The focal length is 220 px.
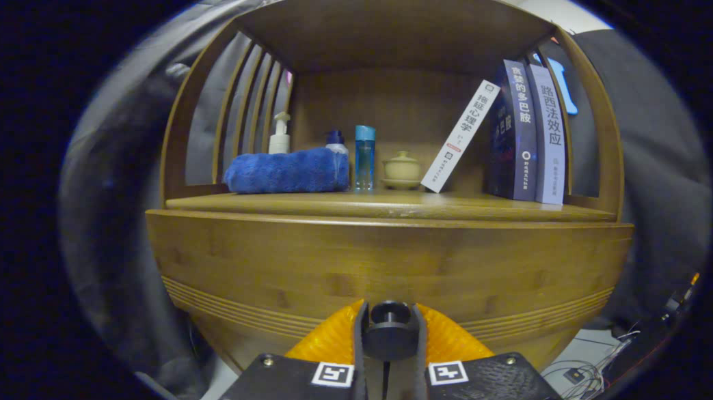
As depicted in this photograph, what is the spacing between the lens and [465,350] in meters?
0.068

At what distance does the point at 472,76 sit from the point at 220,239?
0.661 m

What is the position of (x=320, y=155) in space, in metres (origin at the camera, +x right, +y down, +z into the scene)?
(-0.051, -0.071, 0.303)

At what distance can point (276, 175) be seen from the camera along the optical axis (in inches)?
10.79

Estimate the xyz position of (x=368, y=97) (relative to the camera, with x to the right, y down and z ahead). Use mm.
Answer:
(19, -294, 502)

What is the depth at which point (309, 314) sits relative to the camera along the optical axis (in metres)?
0.157

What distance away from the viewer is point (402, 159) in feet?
1.302

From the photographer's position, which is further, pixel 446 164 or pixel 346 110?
pixel 346 110

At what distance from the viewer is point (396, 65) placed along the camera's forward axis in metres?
0.473

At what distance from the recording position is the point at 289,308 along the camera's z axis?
15.9 centimetres

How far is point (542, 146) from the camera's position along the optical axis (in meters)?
0.213

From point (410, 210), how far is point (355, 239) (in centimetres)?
4.5

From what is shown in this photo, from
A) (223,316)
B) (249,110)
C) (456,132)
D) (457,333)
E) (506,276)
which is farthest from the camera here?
(249,110)

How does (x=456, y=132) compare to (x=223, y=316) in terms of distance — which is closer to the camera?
(x=223, y=316)

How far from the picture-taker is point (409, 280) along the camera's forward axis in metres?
0.143

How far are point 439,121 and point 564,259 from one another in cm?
45.3

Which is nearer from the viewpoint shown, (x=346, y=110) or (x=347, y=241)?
(x=347, y=241)

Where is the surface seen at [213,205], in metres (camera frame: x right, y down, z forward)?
(-0.130, 0.001, 0.172)

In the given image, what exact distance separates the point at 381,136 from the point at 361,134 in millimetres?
99

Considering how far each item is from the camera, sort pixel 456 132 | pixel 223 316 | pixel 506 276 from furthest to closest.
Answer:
1. pixel 456 132
2. pixel 223 316
3. pixel 506 276

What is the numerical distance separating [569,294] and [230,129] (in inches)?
20.71

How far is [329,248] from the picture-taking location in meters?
0.150

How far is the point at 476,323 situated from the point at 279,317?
0.168 meters
